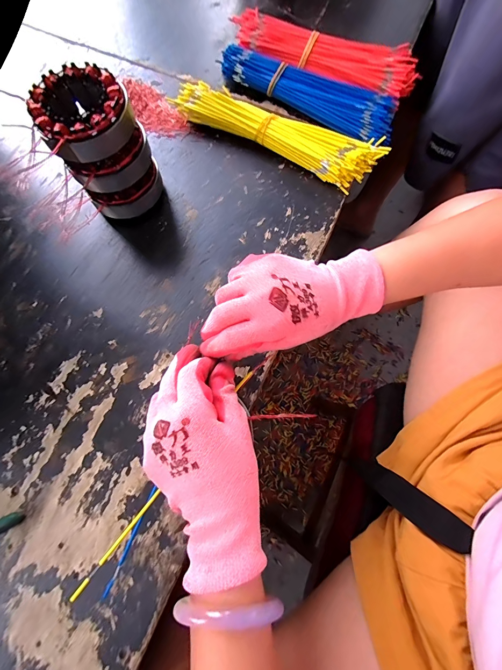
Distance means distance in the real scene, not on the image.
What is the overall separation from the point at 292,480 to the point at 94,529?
0.62 m

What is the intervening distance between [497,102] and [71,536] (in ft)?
2.29

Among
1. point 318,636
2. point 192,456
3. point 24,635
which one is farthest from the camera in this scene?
point 318,636

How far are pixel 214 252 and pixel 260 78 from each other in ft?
0.85

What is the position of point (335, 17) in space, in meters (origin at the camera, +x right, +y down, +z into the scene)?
(0.137, -0.515, 0.494)

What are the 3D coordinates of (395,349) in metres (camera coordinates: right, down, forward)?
(0.425, 0.043, 0.893)

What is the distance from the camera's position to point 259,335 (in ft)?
0.74

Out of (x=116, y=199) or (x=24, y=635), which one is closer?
(x=24, y=635)

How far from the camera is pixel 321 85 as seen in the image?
0.41 m

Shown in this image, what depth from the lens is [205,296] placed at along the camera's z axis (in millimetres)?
338

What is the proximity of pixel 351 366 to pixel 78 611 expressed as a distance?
0.78m

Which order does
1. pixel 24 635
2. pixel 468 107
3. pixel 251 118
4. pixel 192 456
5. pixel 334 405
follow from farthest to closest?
pixel 334 405, pixel 468 107, pixel 251 118, pixel 24 635, pixel 192 456

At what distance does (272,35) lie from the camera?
0.42 meters

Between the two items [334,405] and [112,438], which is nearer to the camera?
[112,438]

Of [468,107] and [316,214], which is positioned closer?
[316,214]

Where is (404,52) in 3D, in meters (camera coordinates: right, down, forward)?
(0.207, -0.379, 0.409)

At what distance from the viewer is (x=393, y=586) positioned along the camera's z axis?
32.1 centimetres

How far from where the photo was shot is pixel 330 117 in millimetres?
400

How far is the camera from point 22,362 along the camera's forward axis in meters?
0.32

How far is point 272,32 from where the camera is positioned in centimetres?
42.0

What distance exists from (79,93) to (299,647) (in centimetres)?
55.9

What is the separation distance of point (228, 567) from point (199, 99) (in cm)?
48.9

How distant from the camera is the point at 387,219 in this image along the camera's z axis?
106.8 cm
